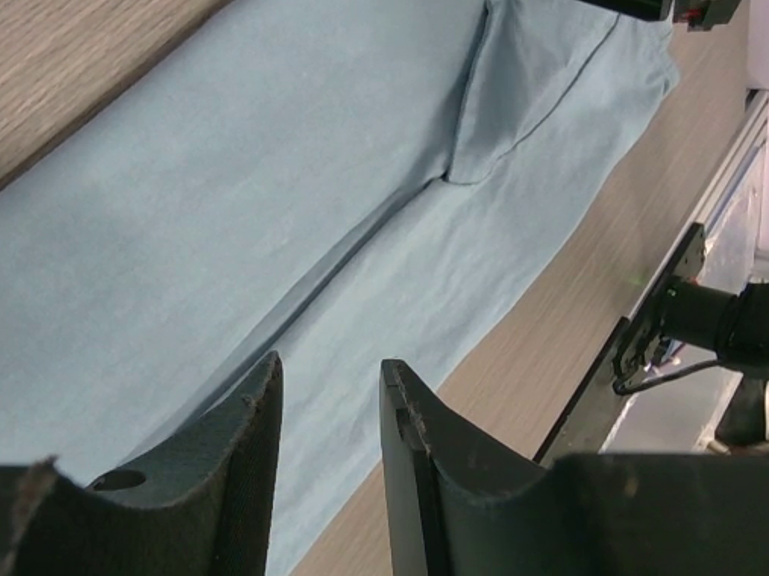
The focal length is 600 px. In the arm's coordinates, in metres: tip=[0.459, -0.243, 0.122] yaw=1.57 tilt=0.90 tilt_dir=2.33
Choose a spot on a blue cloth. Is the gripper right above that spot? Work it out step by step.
Blue cloth: pixel (343, 178)
Spot straight below the gripper: (152, 279)
Error right in the image ≈ 0.094 m
Error up in the image ≈ 0.029 m
Image right, in the arm's axes = (cos(yaw), sin(yaw)) = (cos(1.57), sin(1.57)) = (0.001, 1.000)
Image up, in the arm's axes = (-sin(yaw), cos(yaw)) = (-1.000, 0.001)
Move = error right × image right + error up × image up = 0.094 × (0.001, 1.000) + 0.029 × (-1.000, 0.001) = (-0.029, 0.094) m
Goal = tip + move = (0.459, -0.243) + (-0.029, 0.094) = (0.430, -0.149) m
Distance to move = √((-0.029)² + 0.094²) = 0.098 m
Lined up (within 0.02 m)? 0.098 ≥ 0.02, so no
